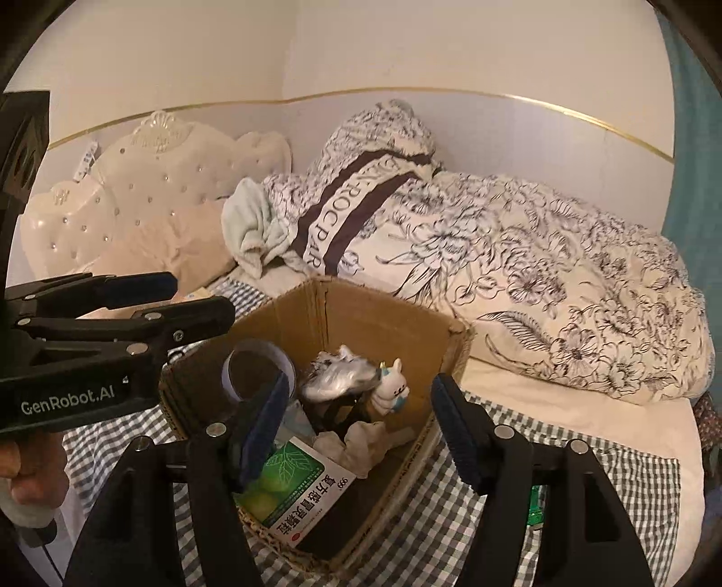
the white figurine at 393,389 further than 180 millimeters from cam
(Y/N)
Y.
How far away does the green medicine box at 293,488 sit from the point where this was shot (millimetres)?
196 millimeters.
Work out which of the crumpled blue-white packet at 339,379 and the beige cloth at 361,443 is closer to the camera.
The beige cloth.
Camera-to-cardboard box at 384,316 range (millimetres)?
348 millimeters.
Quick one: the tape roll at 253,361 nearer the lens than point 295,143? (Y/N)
Y.
